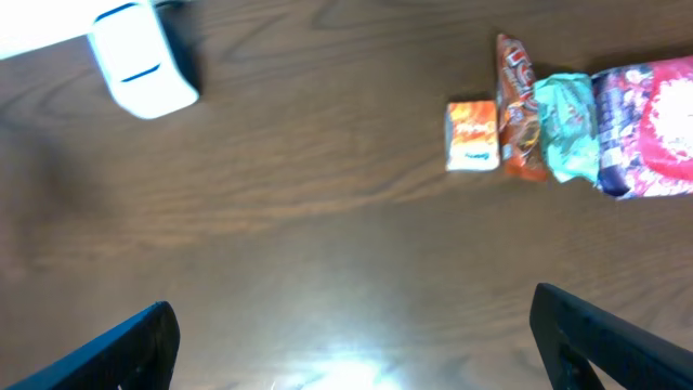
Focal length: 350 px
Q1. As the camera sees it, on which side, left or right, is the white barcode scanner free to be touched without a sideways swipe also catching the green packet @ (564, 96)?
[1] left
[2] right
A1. 1

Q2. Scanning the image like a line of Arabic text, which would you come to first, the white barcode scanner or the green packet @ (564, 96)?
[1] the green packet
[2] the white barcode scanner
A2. 1

